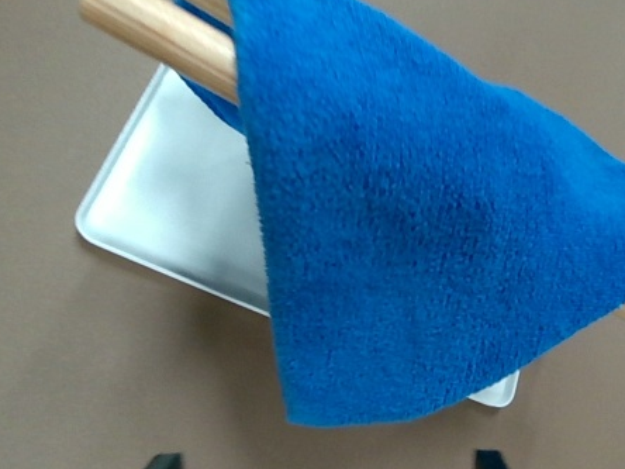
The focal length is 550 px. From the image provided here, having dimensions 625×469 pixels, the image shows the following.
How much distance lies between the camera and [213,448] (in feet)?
0.81

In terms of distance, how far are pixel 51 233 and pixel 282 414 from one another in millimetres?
133

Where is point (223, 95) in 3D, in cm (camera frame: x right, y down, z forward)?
(-2.4, -3.8, 15.3)

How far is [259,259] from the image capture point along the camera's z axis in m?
0.27

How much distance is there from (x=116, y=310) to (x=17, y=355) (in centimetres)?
4.2

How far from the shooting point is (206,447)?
9.69 inches

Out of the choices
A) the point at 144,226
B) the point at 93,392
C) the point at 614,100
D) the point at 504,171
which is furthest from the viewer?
the point at 614,100

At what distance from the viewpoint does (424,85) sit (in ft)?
0.53

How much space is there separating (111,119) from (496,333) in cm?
20.8

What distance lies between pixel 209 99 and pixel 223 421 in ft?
0.47

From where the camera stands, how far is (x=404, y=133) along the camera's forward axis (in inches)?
5.93

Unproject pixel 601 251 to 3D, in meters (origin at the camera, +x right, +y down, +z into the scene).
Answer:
(0.090, 0.005, 0.162)

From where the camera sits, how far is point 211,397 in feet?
0.83

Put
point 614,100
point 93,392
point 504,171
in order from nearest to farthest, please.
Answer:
point 504,171, point 93,392, point 614,100

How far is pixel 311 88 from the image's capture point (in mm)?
147

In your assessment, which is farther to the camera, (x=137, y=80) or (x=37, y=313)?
(x=137, y=80)

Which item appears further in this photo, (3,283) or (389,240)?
(3,283)

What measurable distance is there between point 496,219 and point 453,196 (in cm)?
1.4

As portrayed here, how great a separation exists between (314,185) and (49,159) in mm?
164

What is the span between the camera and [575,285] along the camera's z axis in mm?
157

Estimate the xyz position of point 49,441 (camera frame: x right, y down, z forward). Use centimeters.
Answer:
(-10.8, 8.5, 23.1)

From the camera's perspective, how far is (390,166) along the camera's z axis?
149mm
